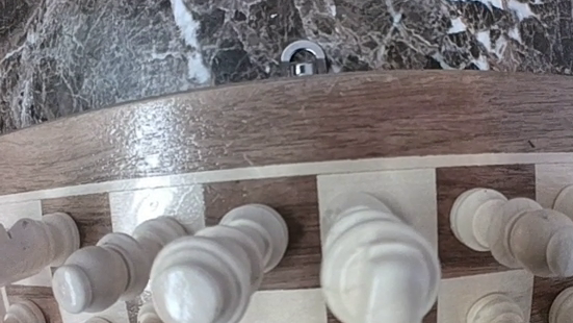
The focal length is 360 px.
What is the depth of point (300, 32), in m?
0.109
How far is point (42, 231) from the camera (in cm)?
7.8
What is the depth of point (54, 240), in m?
0.082
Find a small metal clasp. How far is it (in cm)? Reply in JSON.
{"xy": [294, 66], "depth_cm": 10.9}
